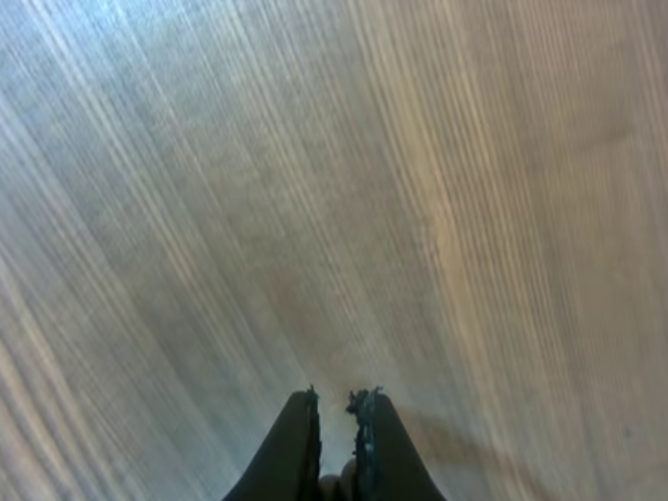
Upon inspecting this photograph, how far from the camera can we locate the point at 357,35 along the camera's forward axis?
0.496 ft

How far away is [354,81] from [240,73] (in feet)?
0.116

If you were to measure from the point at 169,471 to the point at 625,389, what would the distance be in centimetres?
19.4

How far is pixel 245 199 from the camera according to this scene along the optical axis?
0.151 m

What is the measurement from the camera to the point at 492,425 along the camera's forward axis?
19.6 centimetres

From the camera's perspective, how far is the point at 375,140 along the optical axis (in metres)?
0.159

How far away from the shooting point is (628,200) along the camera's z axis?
19.5cm

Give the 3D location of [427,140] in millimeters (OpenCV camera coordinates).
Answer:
(32, -37, 165)

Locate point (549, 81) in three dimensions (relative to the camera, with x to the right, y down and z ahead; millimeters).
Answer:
(78, -62, 174)

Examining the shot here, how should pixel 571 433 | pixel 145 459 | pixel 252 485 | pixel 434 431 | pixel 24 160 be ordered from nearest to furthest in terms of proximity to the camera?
pixel 252 485 → pixel 24 160 → pixel 145 459 → pixel 434 431 → pixel 571 433

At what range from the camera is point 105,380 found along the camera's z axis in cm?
14.9

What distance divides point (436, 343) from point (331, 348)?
0.134ft

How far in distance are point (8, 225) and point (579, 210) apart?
0.195 m

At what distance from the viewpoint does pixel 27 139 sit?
0.430 feet

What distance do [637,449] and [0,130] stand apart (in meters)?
0.281

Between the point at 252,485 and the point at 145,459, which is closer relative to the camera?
the point at 252,485

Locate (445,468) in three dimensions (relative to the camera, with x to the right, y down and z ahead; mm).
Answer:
(45, 88, 193)

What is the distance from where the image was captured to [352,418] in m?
0.176

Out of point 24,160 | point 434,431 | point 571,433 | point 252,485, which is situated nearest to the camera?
point 252,485

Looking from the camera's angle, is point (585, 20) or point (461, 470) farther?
point (461, 470)

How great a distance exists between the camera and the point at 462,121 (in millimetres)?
167

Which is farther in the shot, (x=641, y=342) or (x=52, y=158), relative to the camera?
(x=641, y=342)

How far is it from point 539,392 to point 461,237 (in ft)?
0.259
